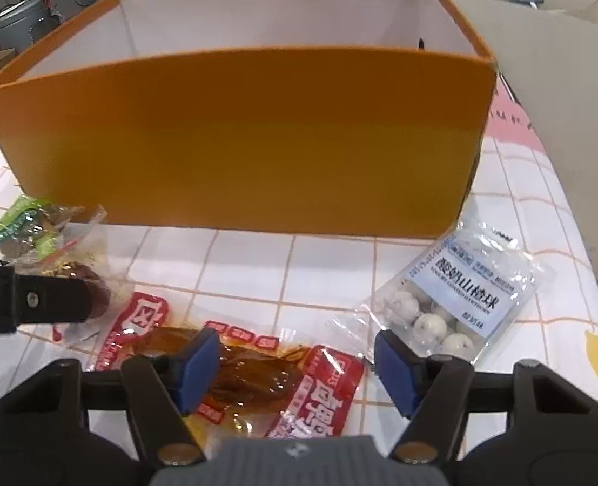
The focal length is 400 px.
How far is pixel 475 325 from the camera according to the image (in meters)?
0.17

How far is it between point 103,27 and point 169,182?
0.22 meters

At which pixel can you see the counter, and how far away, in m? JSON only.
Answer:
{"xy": [251, 272], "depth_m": 0.222}

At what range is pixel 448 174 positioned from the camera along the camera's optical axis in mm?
188

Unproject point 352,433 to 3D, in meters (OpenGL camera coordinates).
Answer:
(0.023, -0.083, -0.162)

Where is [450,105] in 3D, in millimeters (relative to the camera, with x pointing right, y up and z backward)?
(66, 60, -160)

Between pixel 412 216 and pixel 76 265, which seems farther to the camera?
pixel 412 216

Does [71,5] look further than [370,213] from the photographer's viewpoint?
Yes

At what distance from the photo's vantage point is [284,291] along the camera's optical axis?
21.3 cm

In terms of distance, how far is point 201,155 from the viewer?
0.646 ft

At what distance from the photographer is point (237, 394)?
16.4 centimetres

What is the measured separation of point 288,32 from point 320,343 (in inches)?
11.30

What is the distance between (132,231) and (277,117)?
0.428 ft

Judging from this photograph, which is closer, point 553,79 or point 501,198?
point 501,198

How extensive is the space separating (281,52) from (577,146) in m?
0.31

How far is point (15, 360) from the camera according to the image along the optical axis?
0.19 metres

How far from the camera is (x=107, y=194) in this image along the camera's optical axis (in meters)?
0.23

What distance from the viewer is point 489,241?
223mm

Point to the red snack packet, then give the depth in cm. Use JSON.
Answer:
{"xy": [273, 385], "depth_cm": 16.6}
